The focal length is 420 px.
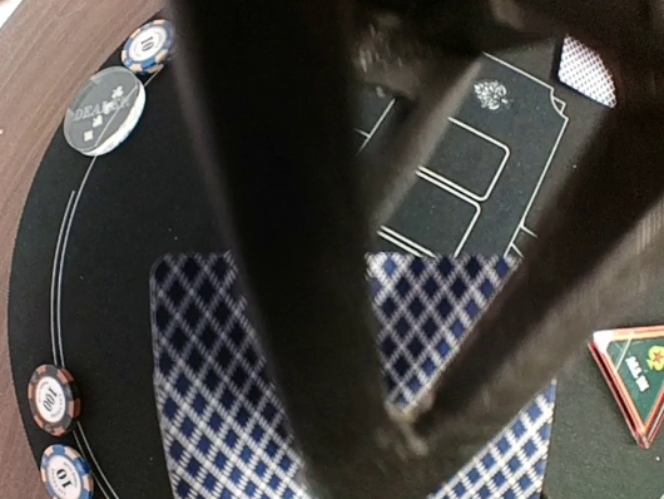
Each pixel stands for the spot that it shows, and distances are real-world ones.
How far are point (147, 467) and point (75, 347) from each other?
7.8 centimetres

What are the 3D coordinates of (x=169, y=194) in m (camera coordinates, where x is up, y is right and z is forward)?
(0.030, -0.088, 0.217)

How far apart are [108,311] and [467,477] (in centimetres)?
21.2

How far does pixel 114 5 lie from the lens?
10.55 inches

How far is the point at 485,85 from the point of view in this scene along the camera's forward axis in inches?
8.06

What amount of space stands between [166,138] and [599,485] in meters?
0.296

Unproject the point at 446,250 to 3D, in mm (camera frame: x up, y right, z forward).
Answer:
(0, 53, 190)

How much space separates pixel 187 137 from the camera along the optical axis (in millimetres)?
223

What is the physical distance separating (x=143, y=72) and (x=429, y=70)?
0.679 feet

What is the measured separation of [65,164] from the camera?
236mm

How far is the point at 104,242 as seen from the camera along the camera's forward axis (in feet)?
0.716

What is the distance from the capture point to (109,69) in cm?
23.6

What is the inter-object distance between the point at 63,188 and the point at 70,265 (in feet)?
0.170

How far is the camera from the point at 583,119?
0.193 metres

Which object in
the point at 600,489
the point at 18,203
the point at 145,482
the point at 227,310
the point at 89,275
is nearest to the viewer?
the point at 227,310

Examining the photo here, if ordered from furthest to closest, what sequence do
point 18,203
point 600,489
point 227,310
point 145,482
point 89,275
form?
1. point 18,203
2. point 89,275
3. point 145,482
4. point 600,489
5. point 227,310

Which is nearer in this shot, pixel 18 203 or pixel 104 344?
pixel 104 344

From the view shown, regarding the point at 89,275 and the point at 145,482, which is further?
the point at 89,275

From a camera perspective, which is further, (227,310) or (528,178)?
(528,178)

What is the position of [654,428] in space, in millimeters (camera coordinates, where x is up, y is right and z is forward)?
(-89, 159, 153)

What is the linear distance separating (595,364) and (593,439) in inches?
1.47

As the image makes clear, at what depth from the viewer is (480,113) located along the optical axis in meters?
0.202

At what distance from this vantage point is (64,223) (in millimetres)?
226
